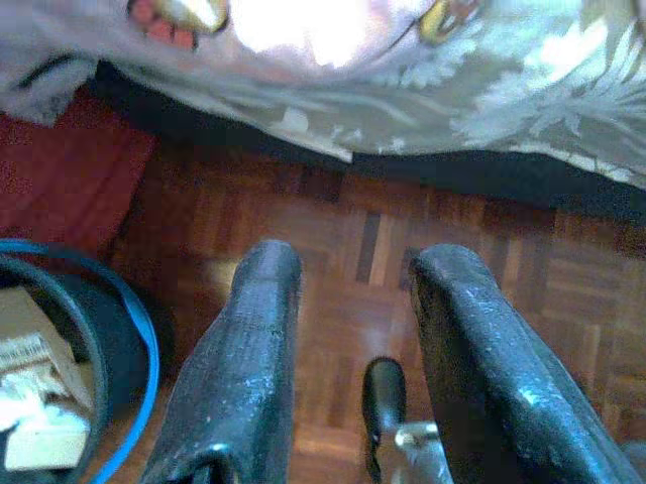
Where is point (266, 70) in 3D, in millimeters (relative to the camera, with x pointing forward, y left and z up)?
(329, 49, 137)

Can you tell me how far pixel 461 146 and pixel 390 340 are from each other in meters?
0.37

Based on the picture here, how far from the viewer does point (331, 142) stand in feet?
1.62

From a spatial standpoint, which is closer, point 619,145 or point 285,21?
point 285,21

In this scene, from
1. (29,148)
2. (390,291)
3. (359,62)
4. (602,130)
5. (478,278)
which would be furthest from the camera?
(390,291)

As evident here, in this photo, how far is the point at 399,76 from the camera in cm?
37.1

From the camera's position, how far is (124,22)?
12.63 inches

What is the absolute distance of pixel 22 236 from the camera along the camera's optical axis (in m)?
0.52

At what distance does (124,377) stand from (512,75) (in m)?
0.52

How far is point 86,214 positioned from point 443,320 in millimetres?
655

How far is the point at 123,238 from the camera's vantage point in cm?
71.0

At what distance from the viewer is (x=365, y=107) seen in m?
0.42

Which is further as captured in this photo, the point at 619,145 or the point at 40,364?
the point at 40,364

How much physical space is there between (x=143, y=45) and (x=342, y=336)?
0.52 meters

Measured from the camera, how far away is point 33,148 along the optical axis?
0.50m

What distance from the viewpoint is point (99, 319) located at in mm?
465

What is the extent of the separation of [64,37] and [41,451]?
48.7 cm

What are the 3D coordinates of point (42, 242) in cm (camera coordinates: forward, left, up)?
(54.3, 38.3, -0.4)

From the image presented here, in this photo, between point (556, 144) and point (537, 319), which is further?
point (537, 319)

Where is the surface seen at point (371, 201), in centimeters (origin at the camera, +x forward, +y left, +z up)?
(72.3, -7.9, 6.8)

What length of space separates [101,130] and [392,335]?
1.839 ft

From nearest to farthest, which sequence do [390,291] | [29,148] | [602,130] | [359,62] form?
[359,62] → [602,130] → [29,148] → [390,291]

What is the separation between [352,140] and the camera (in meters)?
0.48
